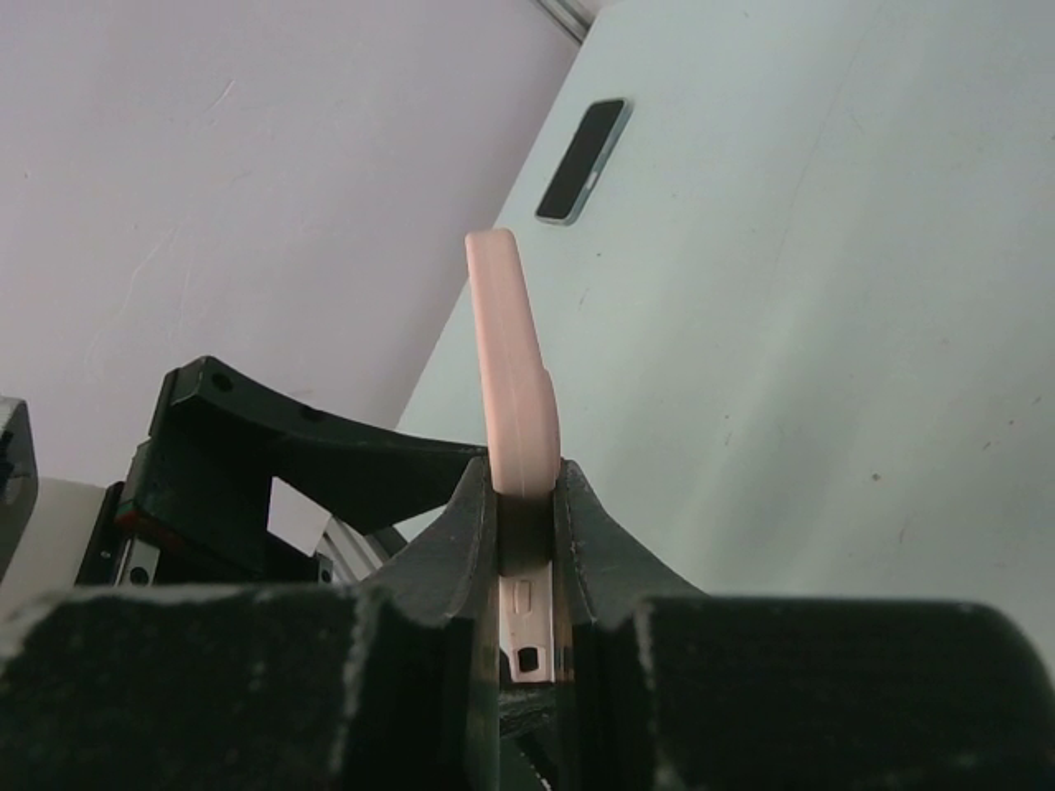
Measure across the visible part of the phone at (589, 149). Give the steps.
Physical size ≈ 15.2 cm
Edges: (553, 222), (615, 99)
Apparent size = sqrt((615 - 553)^2 + (222 - 99)^2) = 138 px
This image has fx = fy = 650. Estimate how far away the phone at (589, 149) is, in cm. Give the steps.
Depth = focal length * physical size / apparent size = 650 * 15.2 / 138 = 71.6 cm
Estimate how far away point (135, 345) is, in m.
0.700
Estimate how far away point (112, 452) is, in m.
0.710
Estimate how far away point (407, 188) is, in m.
0.814
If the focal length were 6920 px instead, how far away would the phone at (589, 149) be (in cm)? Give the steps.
Depth = focal length * physical size / apparent size = 6920 * 15.2 / 138 = 762.2 cm
